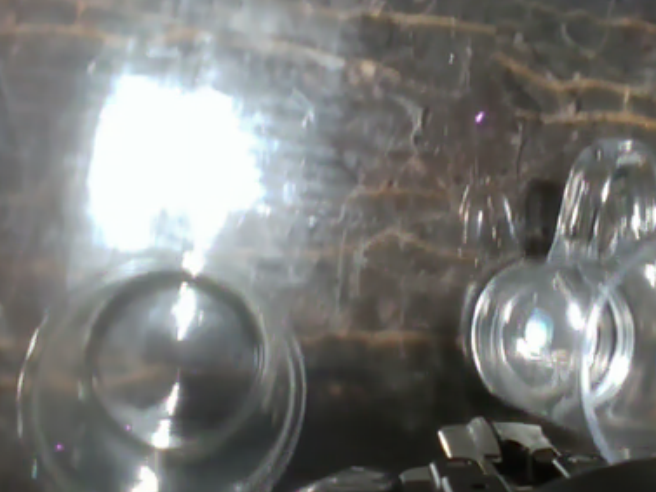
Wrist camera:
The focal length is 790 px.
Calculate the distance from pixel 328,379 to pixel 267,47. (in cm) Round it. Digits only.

15

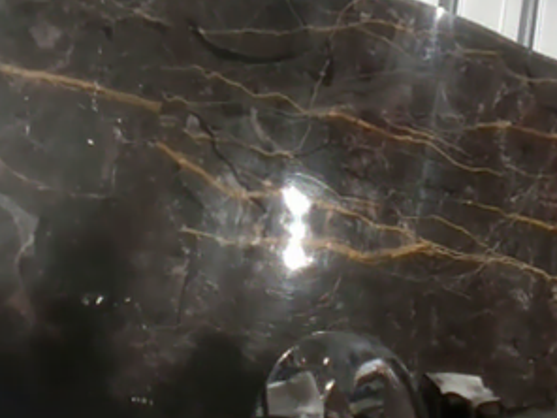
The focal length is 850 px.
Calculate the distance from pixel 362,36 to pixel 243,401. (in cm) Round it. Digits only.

13

